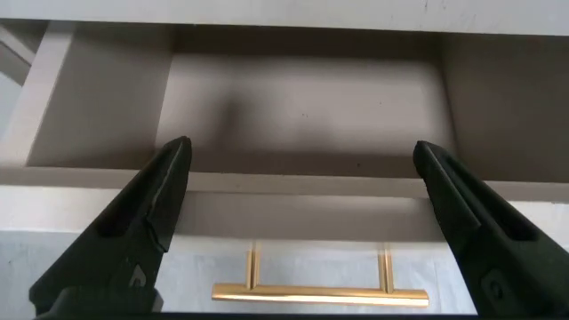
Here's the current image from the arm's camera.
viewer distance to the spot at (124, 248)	3.0 in
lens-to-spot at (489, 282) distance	3.3 in
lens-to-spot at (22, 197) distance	5.2 in
